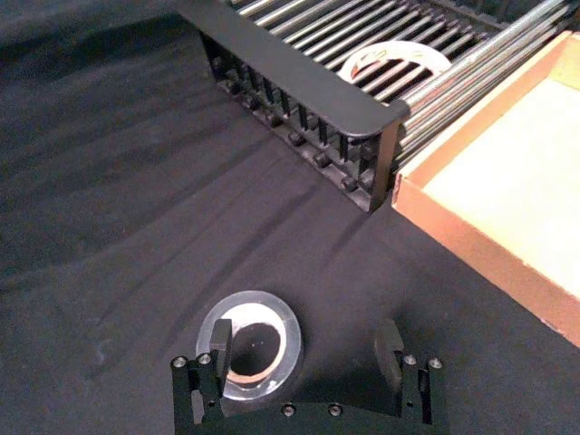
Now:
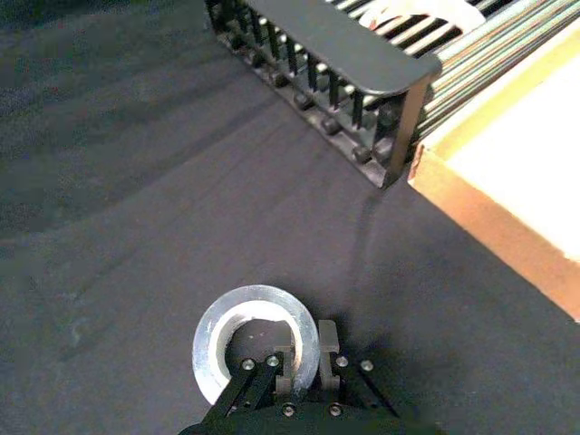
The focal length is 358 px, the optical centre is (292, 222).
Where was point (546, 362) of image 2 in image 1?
[518, 358]
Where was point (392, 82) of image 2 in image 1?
[367, 126]
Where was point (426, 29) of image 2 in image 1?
[402, 71]
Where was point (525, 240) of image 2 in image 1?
[491, 252]
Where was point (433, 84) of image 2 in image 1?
[405, 123]
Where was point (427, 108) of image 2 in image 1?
[402, 142]
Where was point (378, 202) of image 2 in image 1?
[366, 224]
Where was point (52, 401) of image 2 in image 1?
[81, 414]
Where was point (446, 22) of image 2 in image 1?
[418, 65]
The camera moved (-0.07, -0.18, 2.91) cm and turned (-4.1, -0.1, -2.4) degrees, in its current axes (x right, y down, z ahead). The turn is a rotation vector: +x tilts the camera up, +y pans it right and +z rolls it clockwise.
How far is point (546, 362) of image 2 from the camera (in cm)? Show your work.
In image 1: (518, 358)
Lens distortion: small
Corrected for the turn = (518, 358) rotated by (4.1, 0.1, 2.4) degrees = (508, 339)
Disparity in x = 508 − 546 = -38 px
Pixels from centre = 508 − 292 = 216 px
Depth = (focal length × move right − pixels from centre × move ahead) ÷ disparity = (358 × (-0.07) − 216 × 2.91) ÷ (-38) = (-25.06 − 628.56) ÷ (-38) = -653.62 ÷ (-38) = 17.2 cm
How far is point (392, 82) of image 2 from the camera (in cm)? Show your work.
In image 1: (367, 126)
Lens distortion: small
Corrected for the turn = (367, 126) rotated by (4.1, 0.1, 2.4) degrees = (374, 101)
Disparity in y = 101 − 82 = 19 px
Pixels from centre = 101 − 222 = -121 px
Depth = (focal length × move down − pixels from centre × move ahead) ÷ disparity = (358 × (-0.18) − (-121) × 2.91) ÷ 19 = (-64.44 − (-352.11)) ÷ 19 = 287.67 ÷ 19 = 15.1 cm
